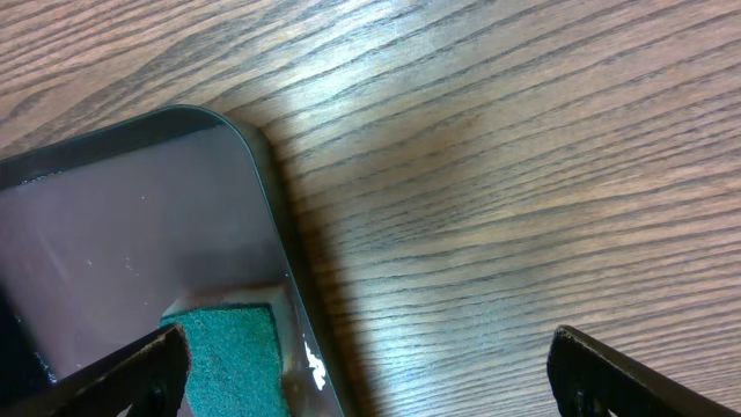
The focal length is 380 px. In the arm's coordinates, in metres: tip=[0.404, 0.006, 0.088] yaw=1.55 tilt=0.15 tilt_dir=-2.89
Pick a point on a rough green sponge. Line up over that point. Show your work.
Rough green sponge: at (233, 388)
Going straight down, the gripper lands at: (375, 224)
Gap right in the picture ≈ -0.064 m
Gap up in the picture ≈ -0.070 m
Picture right, in the arm's axes = (cos(yaw), sin(yaw)) = (cos(1.55), sin(1.55)) = (0.021, 1.000)
Picture up, in the arm's axes = (-sin(yaw), cos(yaw)) = (-1.000, 0.021)
Move = gap right × picture right + gap up × picture up = -0.064 × (0.021, 1.000) + (-0.070) × (-1.000, 0.021) = (0.069, -0.065) m
Target = tip + move = (0.404, 0.006) + (0.069, -0.065) = (0.473, -0.059) m
Length of the move = √(0.069² + (-0.065)²) = 0.095 m
Lined up to begin with (within 0.02 m)? 0.095 ≥ 0.02, so no
